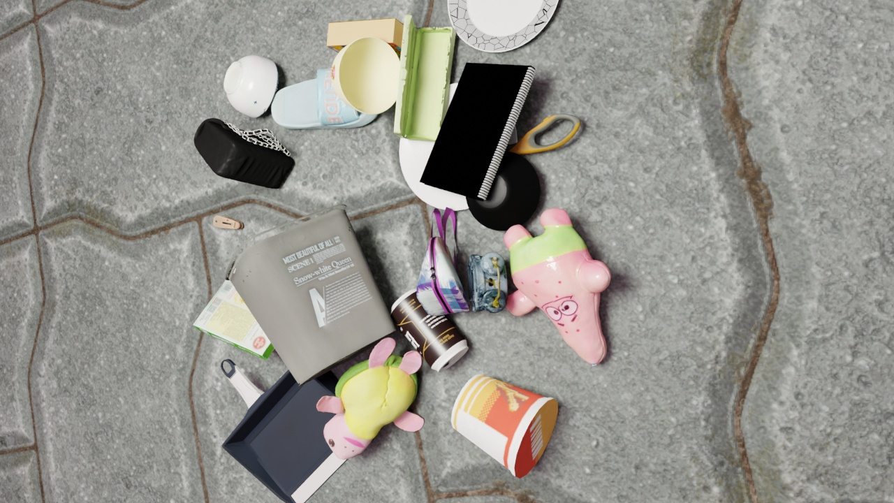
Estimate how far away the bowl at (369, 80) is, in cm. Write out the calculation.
Edges: (368, 37), (368, 114)
Physical size ≈ 12.4 cm
Size in the image = 114 − 37 = 77 px
Focal length ≈ 640 px
Distance = focal length × physical size ÷ size in the image = 640 × 12.4 ÷ 77 = 103.1 cm
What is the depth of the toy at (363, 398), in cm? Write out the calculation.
Edges: (316, 405), (422, 362)
Physical size ≈ 18.7 cm
Size in the image = √((422 − 316)² + (405 − 362)²) = 114 px
Distance = focal length × physical size ÷ size in the image = 640 × 18.7 ÷ 114 = 105.0 cm
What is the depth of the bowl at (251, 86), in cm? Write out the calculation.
Edges: (252, 55), (252, 118)
Physical size ≈ 11.6 cm
Size in the image = 118 − 55 = 63 px
Distance = focal length × physical size ÷ size in the image = 640 × 11.6 ÷ 63 = 117.8 cm
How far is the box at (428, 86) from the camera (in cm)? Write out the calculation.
Edges: (429, 27), (418, 139)
Physical size ≈ 18.4 cm
Size in the image = √((429 − 418)² + (139 − 27)²) = 113 px
Distance = focal length × physical size ÷ size in the image = 640 × 18.4 ÷ 113 = 104.2 cm
